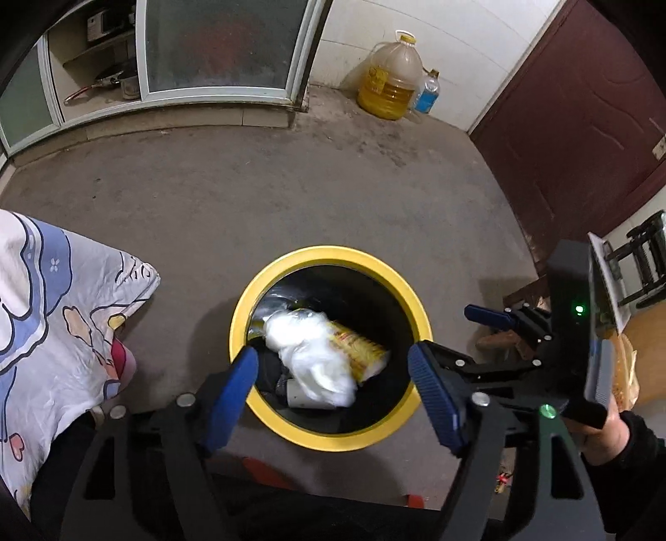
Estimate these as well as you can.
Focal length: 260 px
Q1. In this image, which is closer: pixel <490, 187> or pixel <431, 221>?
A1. pixel <431, 221>

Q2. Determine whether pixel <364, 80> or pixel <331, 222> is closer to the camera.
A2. pixel <331, 222>

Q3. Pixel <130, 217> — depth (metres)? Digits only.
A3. 0.560

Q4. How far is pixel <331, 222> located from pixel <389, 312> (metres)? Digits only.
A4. 0.398

